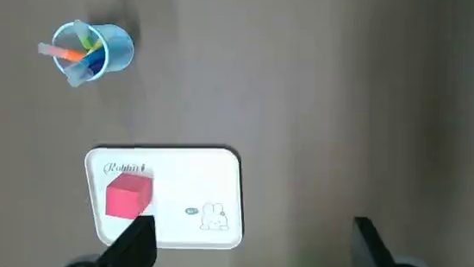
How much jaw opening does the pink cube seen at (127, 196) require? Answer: approximately 8.1 centimetres
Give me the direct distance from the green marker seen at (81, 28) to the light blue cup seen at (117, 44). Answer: approximately 5.7 centimetres
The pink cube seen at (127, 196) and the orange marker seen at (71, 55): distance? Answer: approximately 26.3 centimetres
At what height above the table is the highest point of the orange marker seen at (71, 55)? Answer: approximately 10.9 centimetres
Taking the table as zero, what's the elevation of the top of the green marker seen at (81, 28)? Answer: approximately 8.7 centimetres
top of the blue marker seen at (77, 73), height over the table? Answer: approximately 11.4 centimetres
